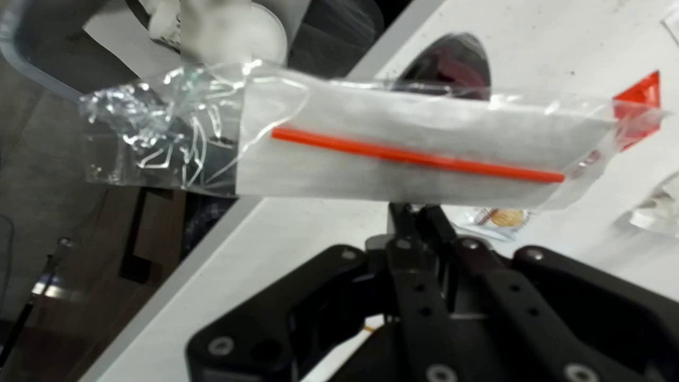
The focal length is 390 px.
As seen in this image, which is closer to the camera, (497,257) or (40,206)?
(497,257)

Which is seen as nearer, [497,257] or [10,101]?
[497,257]

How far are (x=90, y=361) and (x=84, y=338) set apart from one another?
105mm

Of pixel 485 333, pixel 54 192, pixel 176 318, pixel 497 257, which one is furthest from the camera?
pixel 54 192

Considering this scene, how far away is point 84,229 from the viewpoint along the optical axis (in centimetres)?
116.9

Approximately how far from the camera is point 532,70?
12.98 inches

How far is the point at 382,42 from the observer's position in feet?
1.02

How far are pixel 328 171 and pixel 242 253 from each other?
26.9cm

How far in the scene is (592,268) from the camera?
114 mm

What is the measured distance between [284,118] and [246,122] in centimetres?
1.2

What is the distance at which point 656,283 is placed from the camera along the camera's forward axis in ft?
2.22

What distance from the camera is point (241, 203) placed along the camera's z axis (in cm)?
37.7

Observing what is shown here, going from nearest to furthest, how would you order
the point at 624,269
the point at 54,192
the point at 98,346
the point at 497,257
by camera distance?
the point at 497,257 < the point at 98,346 < the point at 624,269 < the point at 54,192

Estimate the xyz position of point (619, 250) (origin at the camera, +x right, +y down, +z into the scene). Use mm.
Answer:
(405, 84, 569)

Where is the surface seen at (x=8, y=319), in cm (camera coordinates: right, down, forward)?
(-118.6, 45.0, 138.6)

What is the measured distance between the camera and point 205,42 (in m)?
0.70

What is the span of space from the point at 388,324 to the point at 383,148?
0.06 metres

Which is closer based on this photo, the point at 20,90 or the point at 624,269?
the point at 624,269

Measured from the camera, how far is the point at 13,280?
1333mm

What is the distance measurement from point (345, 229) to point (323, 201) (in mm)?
48

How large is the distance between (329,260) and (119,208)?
91.3cm

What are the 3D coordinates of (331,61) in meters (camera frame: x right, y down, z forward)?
(-0.018, -0.219, 0.648)

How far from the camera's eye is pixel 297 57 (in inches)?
28.12
